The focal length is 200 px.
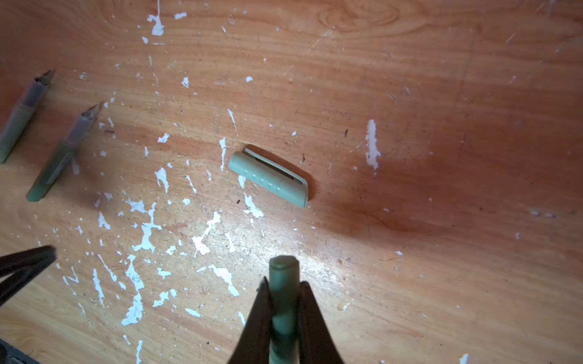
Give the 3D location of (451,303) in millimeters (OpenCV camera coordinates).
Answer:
(103, 73, 125)

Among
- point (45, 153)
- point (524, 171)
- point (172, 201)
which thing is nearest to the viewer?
point (524, 171)

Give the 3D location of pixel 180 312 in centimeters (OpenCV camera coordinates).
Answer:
(-9.0, 11.1, 17.7)

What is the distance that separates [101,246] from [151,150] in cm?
10.6

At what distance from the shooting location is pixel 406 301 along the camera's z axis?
0.13 meters

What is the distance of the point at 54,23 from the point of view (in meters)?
0.17

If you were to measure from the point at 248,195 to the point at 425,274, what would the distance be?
0.409 feet

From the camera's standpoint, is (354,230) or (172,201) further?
(172,201)

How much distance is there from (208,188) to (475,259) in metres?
0.18

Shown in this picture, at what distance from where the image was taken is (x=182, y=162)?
0.524ft

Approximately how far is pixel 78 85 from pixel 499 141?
308 mm

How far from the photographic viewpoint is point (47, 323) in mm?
222

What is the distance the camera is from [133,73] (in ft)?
0.53

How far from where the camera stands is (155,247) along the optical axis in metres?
0.17

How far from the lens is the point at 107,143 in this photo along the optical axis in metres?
0.17

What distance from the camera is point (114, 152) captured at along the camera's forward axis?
17.4 centimetres

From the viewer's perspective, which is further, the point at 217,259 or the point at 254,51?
the point at 217,259
